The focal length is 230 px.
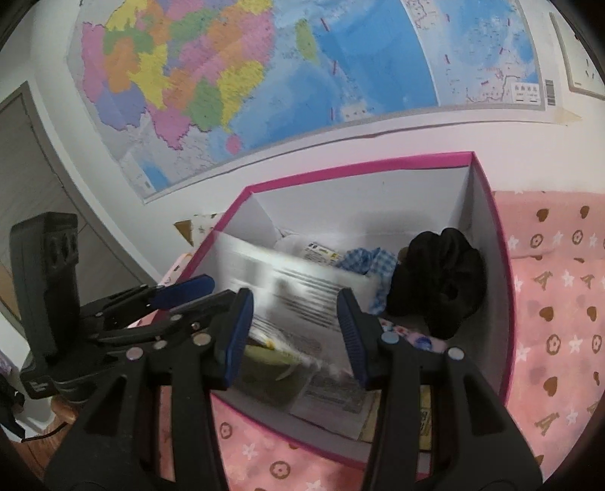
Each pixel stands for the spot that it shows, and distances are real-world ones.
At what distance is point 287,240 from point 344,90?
0.233 metres

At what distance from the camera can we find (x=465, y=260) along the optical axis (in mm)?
150

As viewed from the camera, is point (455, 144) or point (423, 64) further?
point (455, 144)

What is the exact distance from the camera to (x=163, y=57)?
9.21 inches

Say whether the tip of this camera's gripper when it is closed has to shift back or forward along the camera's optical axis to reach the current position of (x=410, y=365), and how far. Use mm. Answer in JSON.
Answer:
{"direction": "back", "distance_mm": 70}

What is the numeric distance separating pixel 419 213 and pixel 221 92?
29.2cm

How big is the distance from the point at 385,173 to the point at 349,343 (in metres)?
0.186

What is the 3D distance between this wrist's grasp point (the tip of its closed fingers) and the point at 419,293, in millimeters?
104

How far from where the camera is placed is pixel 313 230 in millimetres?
337

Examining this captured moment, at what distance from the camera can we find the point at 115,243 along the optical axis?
3.639 ft

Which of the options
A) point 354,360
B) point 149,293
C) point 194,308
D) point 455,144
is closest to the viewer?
point 354,360

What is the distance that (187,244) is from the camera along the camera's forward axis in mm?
697

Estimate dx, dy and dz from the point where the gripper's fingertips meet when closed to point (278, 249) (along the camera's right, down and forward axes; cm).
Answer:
(-2.5, -1.7, 23.0)

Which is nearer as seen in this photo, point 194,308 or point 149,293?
point 194,308

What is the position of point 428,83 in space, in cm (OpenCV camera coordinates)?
(12.7, -14.4, 15.5)

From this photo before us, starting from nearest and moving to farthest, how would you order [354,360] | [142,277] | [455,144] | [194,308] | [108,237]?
[354,360], [194,308], [455,144], [108,237], [142,277]

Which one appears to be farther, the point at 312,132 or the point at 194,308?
the point at 312,132

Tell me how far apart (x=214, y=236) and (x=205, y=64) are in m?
0.234

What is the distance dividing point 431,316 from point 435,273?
0.035 meters

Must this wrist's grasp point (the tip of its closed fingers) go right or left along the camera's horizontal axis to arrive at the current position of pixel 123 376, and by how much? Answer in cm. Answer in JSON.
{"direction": "left", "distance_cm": 5.7}

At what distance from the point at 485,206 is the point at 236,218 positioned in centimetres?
28.7

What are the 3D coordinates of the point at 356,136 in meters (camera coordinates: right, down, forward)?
(0.071, -0.113, 0.240)

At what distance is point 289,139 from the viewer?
0.274 m

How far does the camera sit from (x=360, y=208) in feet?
0.881

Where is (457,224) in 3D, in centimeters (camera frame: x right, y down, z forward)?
(18.8, -1.4, 21.9)

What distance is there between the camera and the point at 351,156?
26.1 centimetres

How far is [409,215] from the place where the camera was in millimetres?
243
